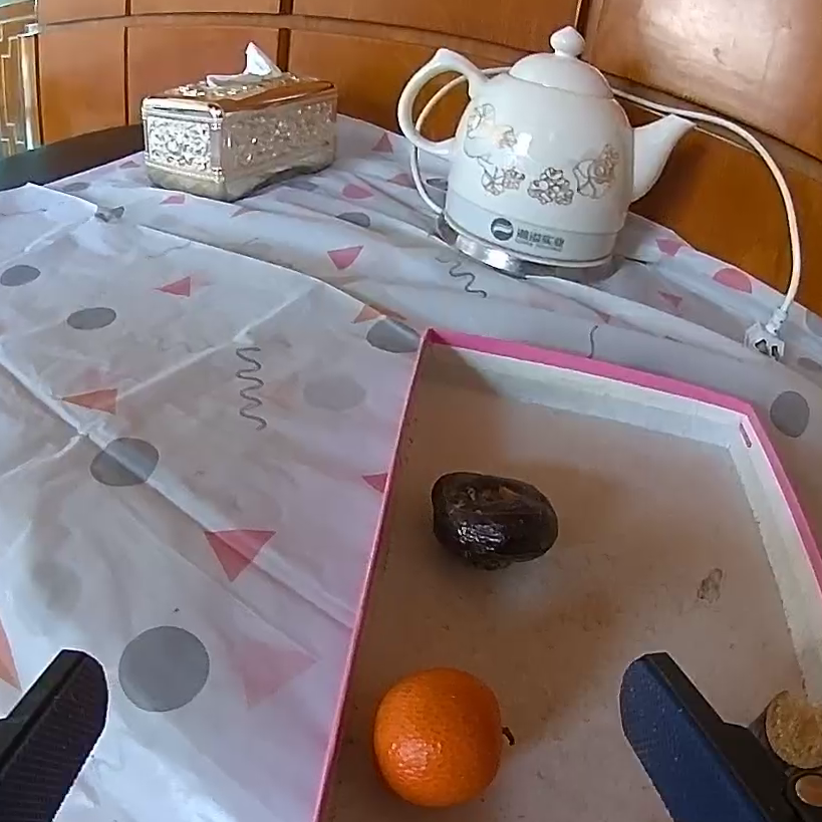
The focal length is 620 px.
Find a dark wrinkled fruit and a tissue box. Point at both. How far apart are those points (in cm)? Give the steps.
Dark wrinkled fruit: pixel (494, 520), depth ≈ 20.7 cm
Tissue box: pixel (240, 139), depth ≈ 48.1 cm
Difference in the image plane ≈ 34.7 cm
Depth difference = 48.1 - 20.7 = 27.4 cm
Total distance = √(difference in the image plane² + depth difference²) = √(34.7² + 27.4²) = 44.2 cm
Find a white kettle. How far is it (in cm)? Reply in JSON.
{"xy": [544, 172], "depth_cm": 38.9}
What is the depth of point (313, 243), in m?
0.440
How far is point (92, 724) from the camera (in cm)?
9.7
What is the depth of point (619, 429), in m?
0.304
